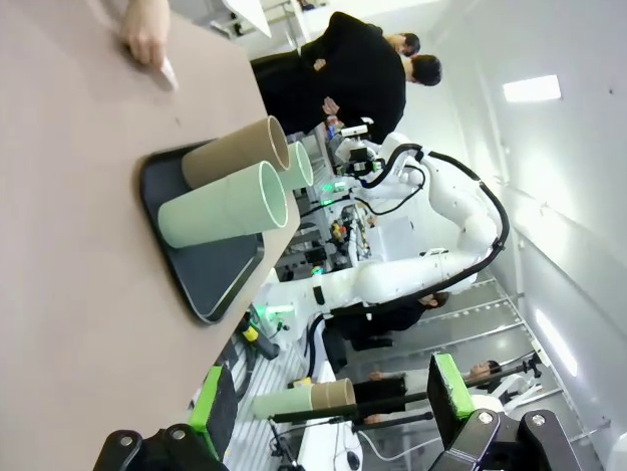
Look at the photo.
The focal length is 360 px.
how far behind point column 225, row 184, depth-wise, is point column 541, row 347 (feet)? Leave out the unit.

9.8

From point column 541, row 347, how far is point column 565, row 94 (feet)? Leave out the unit.

8.8

Camera-to-point column 423, row 22 range (feet)? Leave out the unit.

12.9

What depth would a depth sensor at the camera report for point column 576, row 379 (feet)? Leave out the unit.

9.1

